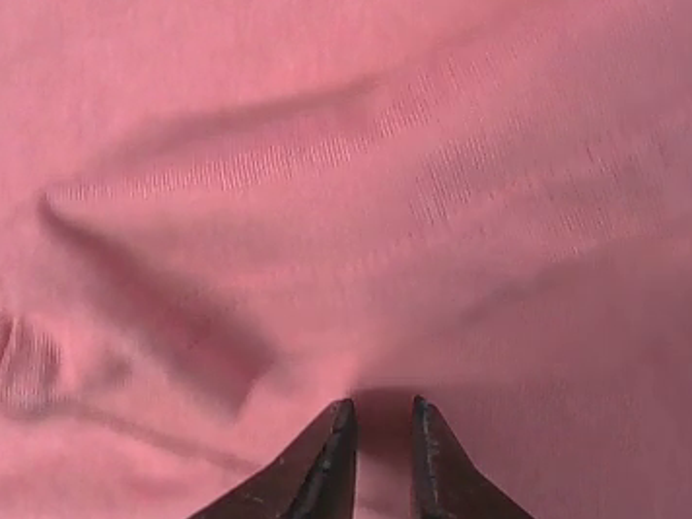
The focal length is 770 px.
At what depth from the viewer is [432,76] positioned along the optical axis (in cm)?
13.2

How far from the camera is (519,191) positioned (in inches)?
5.23

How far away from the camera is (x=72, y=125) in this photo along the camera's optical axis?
14.9 cm

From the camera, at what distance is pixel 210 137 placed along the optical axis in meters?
0.143

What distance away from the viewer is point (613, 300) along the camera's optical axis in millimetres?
135

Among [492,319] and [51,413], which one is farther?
[51,413]

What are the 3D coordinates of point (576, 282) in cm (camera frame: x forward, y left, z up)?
(13.5, -4.2, -0.4)

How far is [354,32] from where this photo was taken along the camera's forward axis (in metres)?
0.133

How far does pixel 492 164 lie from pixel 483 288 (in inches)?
0.89

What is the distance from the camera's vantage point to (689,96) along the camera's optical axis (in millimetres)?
123

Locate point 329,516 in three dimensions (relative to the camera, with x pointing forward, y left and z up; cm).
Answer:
(12.0, 0.3, -4.1)

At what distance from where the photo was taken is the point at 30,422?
0.171 m

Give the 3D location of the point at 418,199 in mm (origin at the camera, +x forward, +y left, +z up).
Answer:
(138, -13, 11)

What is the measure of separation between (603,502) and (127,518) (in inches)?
4.16

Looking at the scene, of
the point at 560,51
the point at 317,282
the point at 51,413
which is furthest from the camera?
the point at 51,413

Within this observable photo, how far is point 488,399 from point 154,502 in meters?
0.080

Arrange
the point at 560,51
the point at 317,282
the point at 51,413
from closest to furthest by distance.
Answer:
the point at 560,51 < the point at 317,282 < the point at 51,413

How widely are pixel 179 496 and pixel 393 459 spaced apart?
0.050m

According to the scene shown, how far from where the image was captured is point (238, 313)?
15.2 cm

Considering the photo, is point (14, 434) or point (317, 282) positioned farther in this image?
point (14, 434)

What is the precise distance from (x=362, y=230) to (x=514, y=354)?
3.7 cm

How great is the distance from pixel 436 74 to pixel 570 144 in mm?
26

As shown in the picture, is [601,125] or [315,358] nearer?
[601,125]
